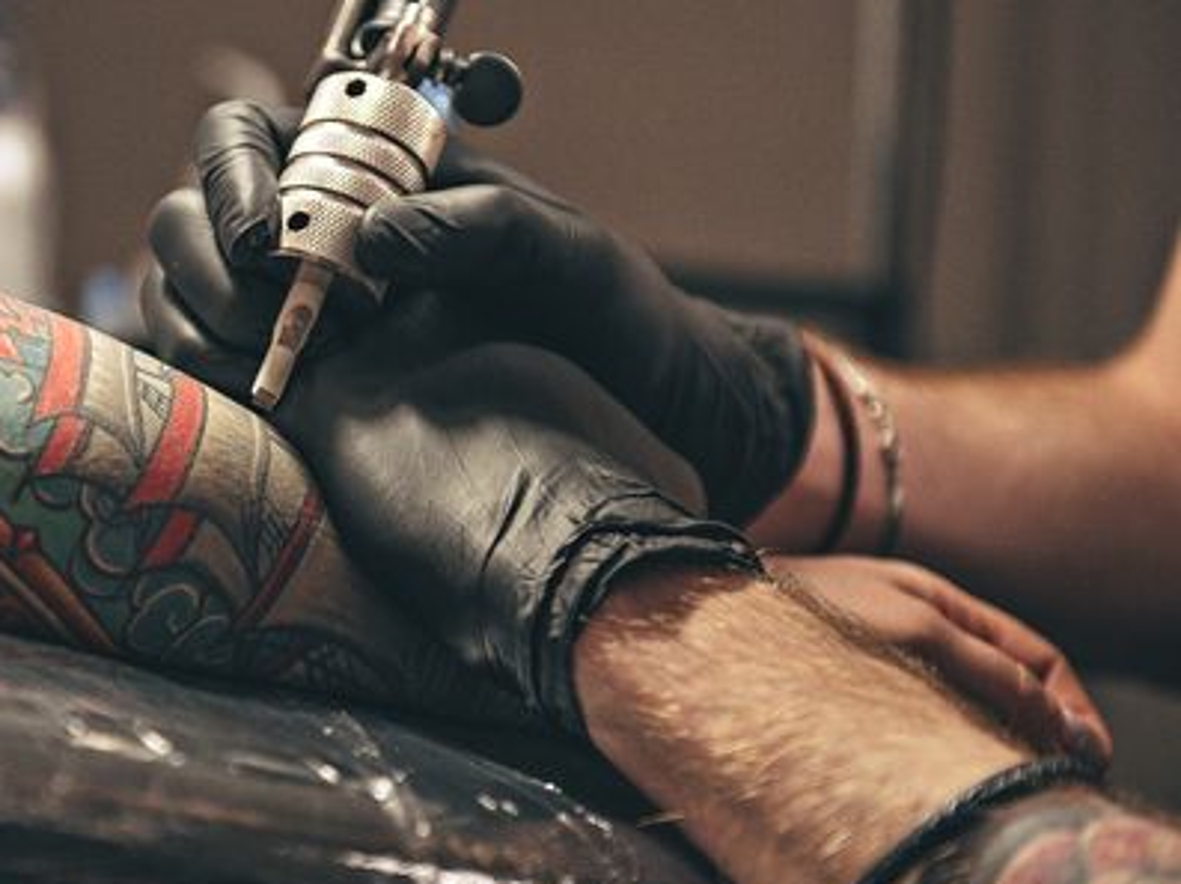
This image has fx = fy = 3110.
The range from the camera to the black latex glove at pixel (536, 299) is 81.7 centimetres.
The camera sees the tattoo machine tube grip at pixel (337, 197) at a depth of 77.3 centimetres.
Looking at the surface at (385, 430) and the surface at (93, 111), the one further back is the surface at (93, 111).
